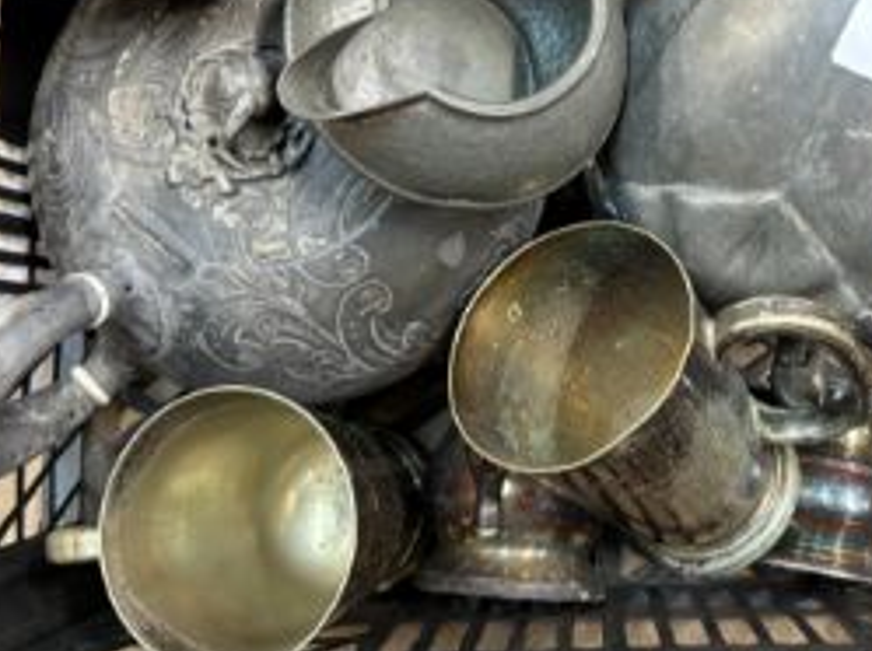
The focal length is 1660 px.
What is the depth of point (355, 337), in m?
0.463
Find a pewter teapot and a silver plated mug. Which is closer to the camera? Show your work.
Pewter teapot: pixel (211, 218), depth: about 44.8 cm
Silver plated mug: pixel (625, 400), depth: about 51.8 cm
Depths: 44.8 < 51.8
Closer: pewter teapot
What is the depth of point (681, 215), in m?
0.483
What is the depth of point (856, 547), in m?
0.549
